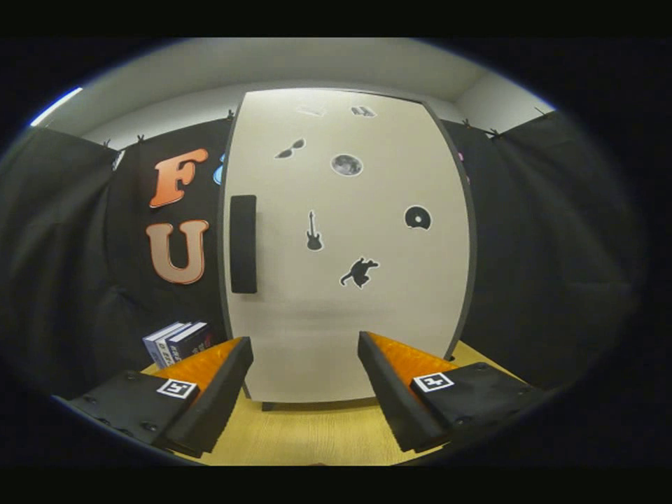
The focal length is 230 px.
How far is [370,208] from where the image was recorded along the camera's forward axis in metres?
0.316

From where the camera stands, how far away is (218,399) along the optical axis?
0.228ft

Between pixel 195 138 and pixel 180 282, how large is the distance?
2.624ft

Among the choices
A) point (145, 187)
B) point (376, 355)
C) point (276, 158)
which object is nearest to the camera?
point (376, 355)

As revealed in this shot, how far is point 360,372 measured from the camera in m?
0.328

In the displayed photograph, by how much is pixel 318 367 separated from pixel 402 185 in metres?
0.342

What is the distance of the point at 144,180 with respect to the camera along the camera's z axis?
793mm

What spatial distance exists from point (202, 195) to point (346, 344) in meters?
0.894

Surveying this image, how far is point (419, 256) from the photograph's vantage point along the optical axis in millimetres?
326

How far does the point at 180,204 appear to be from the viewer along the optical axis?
0.824 metres

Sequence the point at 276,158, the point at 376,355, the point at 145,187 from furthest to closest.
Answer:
the point at 145,187 → the point at 276,158 → the point at 376,355

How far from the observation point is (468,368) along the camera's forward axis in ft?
0.269

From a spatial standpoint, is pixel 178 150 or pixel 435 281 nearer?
pixel 435 281

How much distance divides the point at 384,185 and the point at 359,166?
4.8 cm

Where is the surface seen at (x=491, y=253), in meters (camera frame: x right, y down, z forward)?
(0.770, -0.004, 0.935)

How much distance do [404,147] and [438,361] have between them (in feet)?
1.142

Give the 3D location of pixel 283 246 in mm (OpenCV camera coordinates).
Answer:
(-69, -8, 301)

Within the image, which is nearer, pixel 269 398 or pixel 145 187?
pixel 269 398

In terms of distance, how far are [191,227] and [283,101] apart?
0.767 metres

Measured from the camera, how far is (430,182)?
0.329m

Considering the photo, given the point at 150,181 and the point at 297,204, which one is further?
the point at 150,181

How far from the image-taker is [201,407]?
0.056 metres

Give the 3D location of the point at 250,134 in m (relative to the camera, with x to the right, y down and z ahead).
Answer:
(-0.123, -0.214, 0.295)
